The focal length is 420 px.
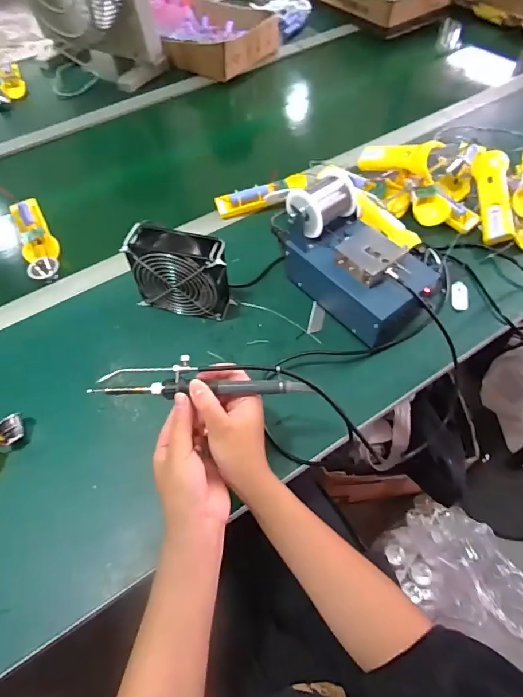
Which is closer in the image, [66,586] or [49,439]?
[66,586]

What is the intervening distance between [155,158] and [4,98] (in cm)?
34.0

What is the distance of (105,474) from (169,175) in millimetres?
893

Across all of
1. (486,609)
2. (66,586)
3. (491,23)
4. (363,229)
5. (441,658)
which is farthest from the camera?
(491,23)

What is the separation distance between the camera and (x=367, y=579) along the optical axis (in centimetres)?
37.5

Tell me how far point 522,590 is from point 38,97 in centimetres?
148.2

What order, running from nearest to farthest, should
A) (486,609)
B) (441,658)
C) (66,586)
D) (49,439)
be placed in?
1. (441,658)
2. (66,586)
3. (49,439)
4. (486,609)

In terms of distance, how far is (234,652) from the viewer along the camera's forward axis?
44.3cm

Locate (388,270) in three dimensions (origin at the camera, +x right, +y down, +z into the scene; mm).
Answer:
(159, -97, 527)

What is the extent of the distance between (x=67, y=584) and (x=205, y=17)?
1.246 metres

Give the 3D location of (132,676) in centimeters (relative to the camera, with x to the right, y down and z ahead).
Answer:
(-10.1, 25.6, 32.8)

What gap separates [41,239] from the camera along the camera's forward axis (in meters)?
0.676

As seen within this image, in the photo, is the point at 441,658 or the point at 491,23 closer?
the point at 441,658

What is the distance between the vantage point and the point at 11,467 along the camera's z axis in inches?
19.31

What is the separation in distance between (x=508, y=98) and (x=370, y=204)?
0.505 m

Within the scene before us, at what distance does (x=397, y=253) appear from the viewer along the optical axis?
21.22 inches

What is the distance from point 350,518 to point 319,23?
49.83 inches

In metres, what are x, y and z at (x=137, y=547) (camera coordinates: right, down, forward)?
(-0.145, 0.233, 0.492)

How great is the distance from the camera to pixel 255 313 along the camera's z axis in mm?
602

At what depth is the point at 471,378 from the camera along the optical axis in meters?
1.184

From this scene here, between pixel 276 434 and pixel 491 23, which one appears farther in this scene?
pixel 491 23

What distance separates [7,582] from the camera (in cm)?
44.9

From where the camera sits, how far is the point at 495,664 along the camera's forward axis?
0.342m
